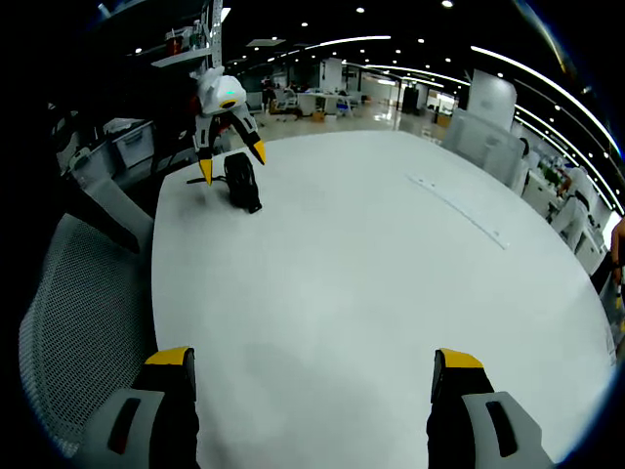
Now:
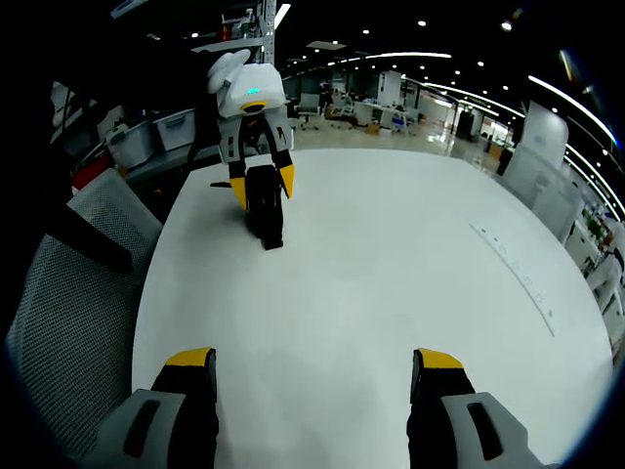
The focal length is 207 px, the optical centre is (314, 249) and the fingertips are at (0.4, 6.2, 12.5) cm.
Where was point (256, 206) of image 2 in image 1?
[237, 184]
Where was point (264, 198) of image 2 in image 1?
[242, 172]
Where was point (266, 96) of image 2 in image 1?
[237, 95]
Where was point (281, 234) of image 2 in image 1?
[259, 199]
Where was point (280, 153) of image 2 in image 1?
[251, 134]
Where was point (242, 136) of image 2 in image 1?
[212, 129]
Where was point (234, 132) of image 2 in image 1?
[206, 126]
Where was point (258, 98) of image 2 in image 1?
[233, 96]
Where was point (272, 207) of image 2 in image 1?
[249, 184]
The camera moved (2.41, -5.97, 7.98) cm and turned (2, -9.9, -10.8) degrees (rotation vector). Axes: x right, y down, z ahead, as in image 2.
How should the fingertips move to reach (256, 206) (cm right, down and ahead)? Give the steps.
Same point in image 1: (237, 184)
Lens distortion: too large to triangulate
Estimated depth ≈ 26.3 cm
Right of the camera ≈ -7.8 cm
Down from the camera ≈ -5.7 cm
Offset = (right, down, depth) - fingertips = (-7.8, -5.7, 26.3) - (0.4, 6.2, 12.5) = (-8.2, -11.9, 13.8) cm
Is that point where the fingertips would close? no
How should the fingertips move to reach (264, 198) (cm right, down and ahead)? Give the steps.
Same point in image 1: (242, 172)
Lens distortion: too large to triangulate
Estimated depth ≈ 25.2 cm
Right of the camera ≈ -6.4 cm
Down from the camera ≈ -6.4 cm
Offset = (right, down, depth) - fingertips = (-6.4, -6.4, 25.2) - (0.4, 6.2, 12.5) = (-6.8, -12.6, 12.7) cm
Is that point where the fingertips would close? no
